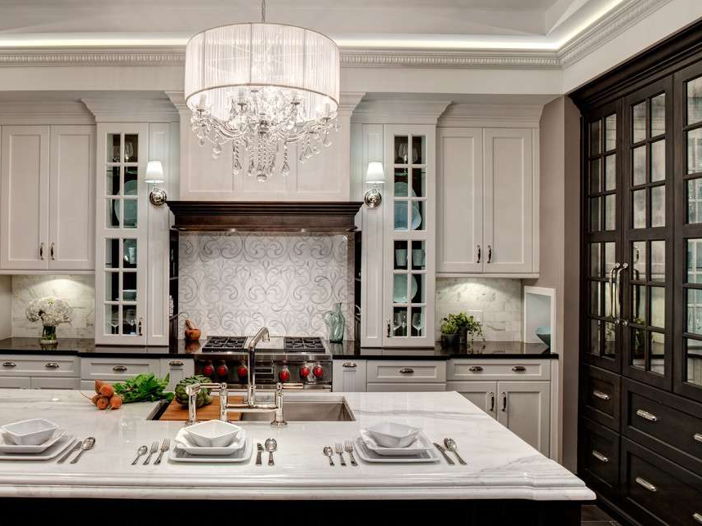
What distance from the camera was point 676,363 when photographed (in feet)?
9.47

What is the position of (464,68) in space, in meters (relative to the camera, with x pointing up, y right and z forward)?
(1.27, 0.74, 3.82)

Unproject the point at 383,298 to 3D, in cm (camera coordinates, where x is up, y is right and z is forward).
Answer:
(-24, 22, 397)

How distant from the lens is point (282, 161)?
12.6 ft

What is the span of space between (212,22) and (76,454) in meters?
2.87

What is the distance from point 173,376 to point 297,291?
3.49ft

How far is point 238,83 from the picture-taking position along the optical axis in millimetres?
2206

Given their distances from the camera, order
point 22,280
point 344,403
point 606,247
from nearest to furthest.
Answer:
1. point 344,403
2. point 606,247
3. point 22,280

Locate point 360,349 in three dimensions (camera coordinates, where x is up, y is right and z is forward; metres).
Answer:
(-0.58, 0.07, 3.91)

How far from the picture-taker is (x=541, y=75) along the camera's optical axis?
3.85 m

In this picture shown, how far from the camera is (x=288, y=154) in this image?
387 centimetres

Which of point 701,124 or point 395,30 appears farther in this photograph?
point 395,30

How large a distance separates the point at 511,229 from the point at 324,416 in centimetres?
223

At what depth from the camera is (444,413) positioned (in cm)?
235

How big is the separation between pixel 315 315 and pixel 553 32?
2472mm

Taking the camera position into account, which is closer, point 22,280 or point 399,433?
point 399,433

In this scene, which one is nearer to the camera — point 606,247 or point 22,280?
point 606,247

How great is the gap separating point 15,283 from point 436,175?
321 cm

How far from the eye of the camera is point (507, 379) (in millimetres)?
3847

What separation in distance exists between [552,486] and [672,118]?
6.99 ft

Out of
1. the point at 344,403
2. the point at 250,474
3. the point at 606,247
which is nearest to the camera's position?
the point at 250,474

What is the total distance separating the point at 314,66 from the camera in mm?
2266

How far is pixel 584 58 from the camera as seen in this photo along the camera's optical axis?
3.59 metres
